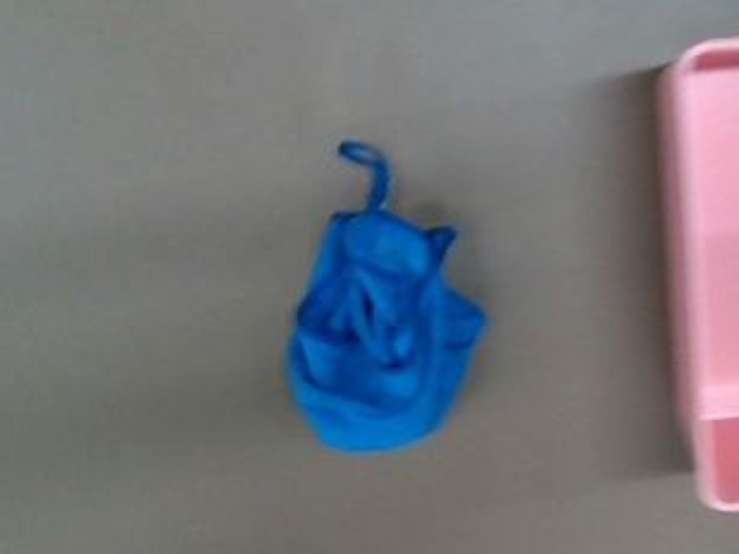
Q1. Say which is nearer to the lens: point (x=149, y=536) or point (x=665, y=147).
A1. Point (x=665, y=147)

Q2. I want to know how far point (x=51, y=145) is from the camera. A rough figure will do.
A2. 57 centimeters

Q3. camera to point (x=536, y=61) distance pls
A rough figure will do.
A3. 52 centimeters

